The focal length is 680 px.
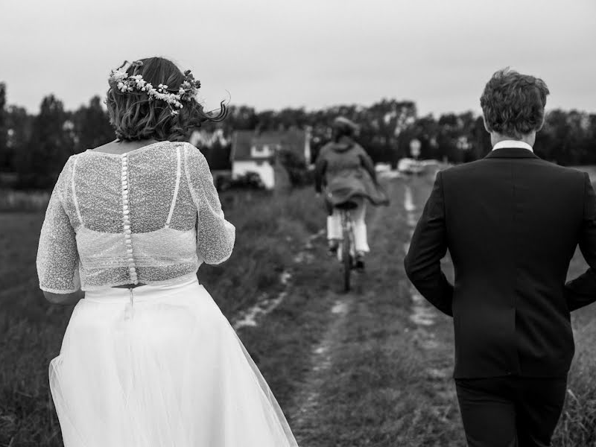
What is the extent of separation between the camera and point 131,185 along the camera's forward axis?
248cm

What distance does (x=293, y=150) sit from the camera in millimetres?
34562

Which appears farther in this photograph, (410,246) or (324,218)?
(324,218)

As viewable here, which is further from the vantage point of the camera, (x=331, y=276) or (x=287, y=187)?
(x=287, y=187)

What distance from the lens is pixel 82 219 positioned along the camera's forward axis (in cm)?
251

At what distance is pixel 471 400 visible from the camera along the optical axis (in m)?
2.62

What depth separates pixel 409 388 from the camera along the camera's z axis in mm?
5109

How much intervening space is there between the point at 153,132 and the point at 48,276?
2.21 ft

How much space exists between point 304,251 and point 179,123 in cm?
924

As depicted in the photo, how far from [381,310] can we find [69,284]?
5404mm

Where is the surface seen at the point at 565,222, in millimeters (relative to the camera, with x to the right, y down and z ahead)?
(981, -4, 2523)

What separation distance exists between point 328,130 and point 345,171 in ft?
231

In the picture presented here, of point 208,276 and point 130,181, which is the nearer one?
point 130,181

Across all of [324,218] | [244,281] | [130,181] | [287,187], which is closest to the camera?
[130,181]

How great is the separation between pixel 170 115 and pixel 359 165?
23.3 feet

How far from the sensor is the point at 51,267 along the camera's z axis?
101 inches

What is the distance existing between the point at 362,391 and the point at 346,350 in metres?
1.12

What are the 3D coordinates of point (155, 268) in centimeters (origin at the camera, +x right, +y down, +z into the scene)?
(-54, 17, 256)

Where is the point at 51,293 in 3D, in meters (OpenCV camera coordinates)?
(-0.94, 0.27, 2.61)

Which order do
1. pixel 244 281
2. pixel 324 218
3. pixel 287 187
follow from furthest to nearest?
pixel 287 187 > pixel 324 218 > pixel 244 281

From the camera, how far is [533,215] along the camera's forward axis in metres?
2.52

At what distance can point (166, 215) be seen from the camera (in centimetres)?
252

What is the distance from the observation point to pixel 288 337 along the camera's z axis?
6656 mm
